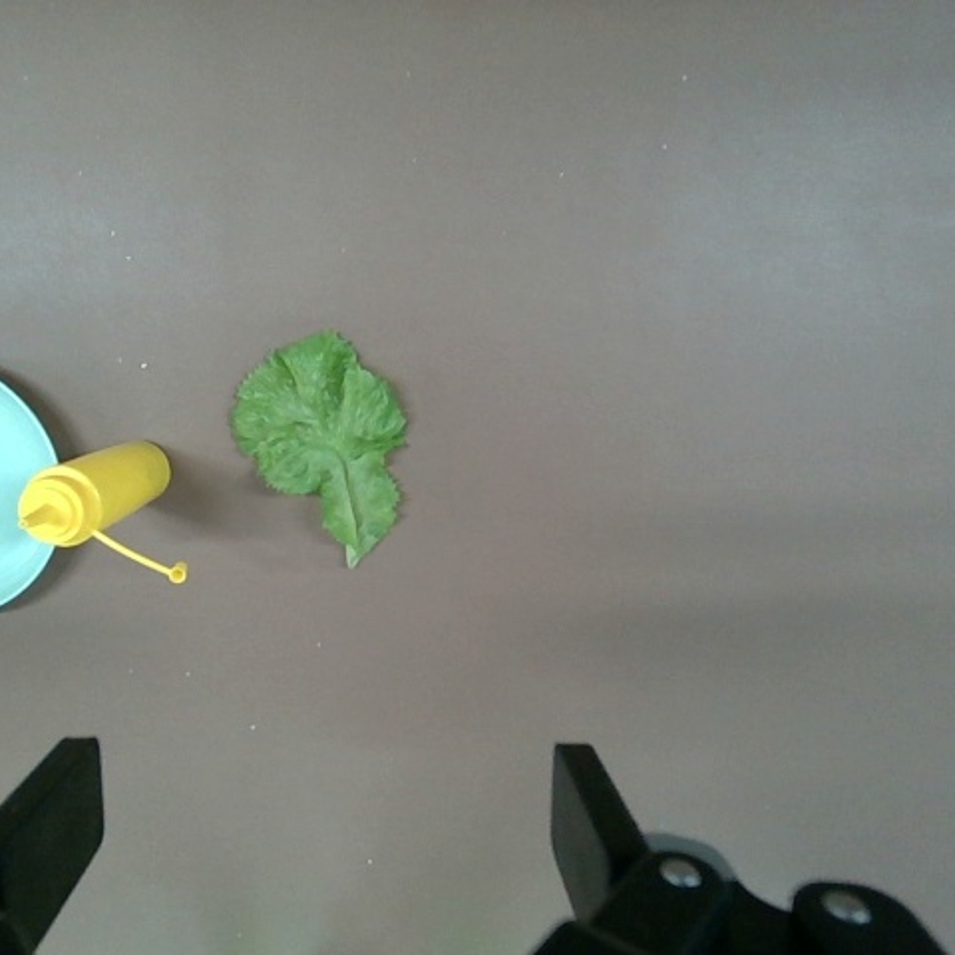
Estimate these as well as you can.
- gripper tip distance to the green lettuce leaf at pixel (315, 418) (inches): 16.1
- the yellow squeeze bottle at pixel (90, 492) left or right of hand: left
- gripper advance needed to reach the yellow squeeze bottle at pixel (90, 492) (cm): 28.1
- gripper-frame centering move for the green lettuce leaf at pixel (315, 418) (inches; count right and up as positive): [-1.4, 2.3]
